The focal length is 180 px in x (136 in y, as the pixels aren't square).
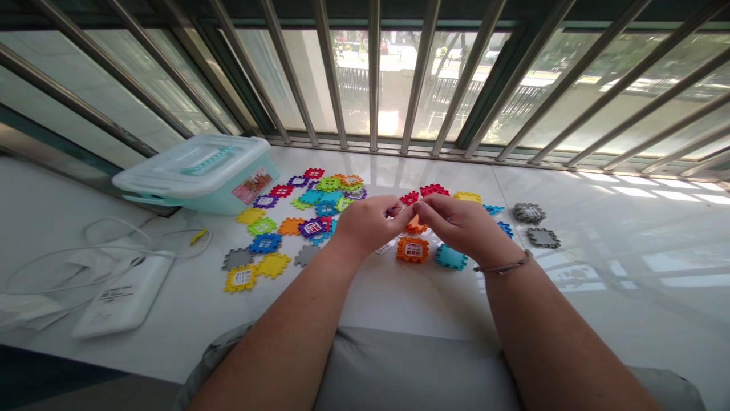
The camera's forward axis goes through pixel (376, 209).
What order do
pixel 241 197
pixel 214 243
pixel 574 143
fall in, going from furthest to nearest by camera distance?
pixel 574 143
pixel 241 197
pixel 214 243

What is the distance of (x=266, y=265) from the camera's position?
0.326 m

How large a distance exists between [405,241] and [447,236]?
0.110 m

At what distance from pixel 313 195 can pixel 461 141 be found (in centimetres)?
50.8

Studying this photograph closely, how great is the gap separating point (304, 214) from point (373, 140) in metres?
0.358

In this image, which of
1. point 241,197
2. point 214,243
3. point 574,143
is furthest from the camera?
point 574,143

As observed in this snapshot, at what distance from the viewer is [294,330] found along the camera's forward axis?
0.605 feet

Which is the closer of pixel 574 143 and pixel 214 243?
pixel 214 243

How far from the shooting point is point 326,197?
0.435 metres

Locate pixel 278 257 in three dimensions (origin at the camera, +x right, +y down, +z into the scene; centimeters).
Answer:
(-18.7, 12.3, 33.8)

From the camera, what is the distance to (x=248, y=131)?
0.594 meters

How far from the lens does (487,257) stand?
0.208 metres

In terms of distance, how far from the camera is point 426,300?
27.1 centimetres

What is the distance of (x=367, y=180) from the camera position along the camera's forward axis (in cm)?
74.1

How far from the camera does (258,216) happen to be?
402mm

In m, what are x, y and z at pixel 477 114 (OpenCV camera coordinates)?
(0.282, -0.343, 0.491)

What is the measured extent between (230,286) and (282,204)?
0.754 feet

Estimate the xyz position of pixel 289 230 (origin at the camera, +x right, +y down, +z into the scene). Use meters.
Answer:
(-0.185, 0.062, 0.375)

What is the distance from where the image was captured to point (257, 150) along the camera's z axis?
38.6 centimetres

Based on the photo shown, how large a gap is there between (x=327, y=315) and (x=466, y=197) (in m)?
0.378

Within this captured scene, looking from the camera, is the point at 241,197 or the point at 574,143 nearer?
the point at 241,197

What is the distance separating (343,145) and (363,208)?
441 mm
